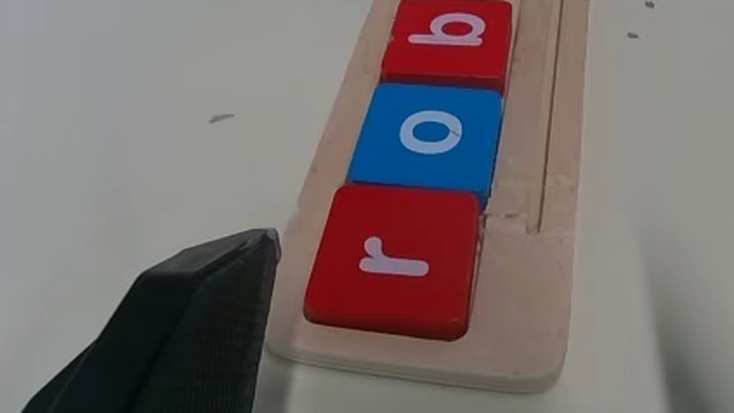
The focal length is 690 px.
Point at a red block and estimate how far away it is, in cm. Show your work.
Position in the image: (396, 254)
Endpoints: (318, 250), (474, 269)
Size in pixels = √((474 − 318)² + (269 − 250)²) = 157 px
Physical size ≈ 3.1 cm
Depth = focal length × physical size ÷ size in pixels = 690 × 3.1 ÷ 157 = 13.6 cm
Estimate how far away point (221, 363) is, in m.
0.08
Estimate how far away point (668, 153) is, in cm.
16.1
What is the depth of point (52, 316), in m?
0.14
